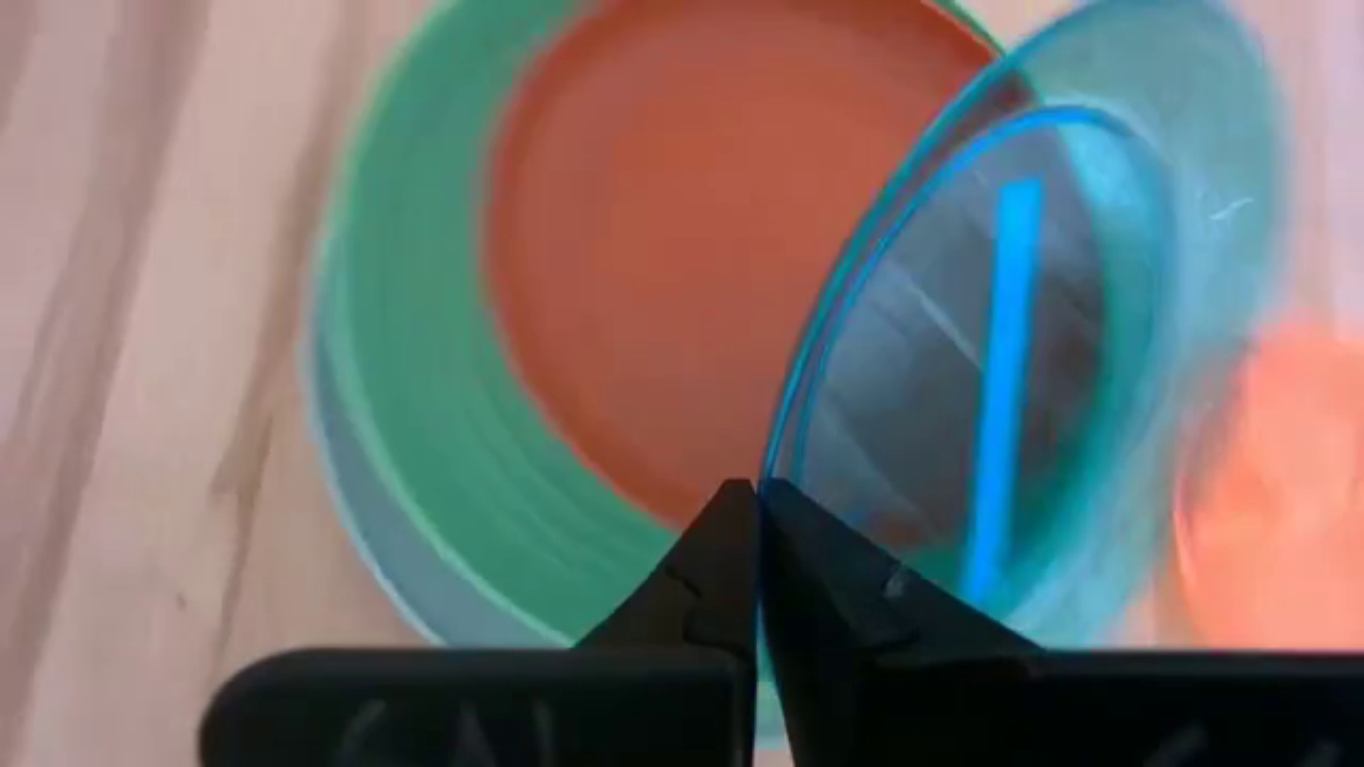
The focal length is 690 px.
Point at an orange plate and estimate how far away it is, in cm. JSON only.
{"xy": [717, 118], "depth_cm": 23.0}
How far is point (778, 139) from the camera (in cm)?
23.5
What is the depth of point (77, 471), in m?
0.204
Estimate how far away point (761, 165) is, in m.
0.233
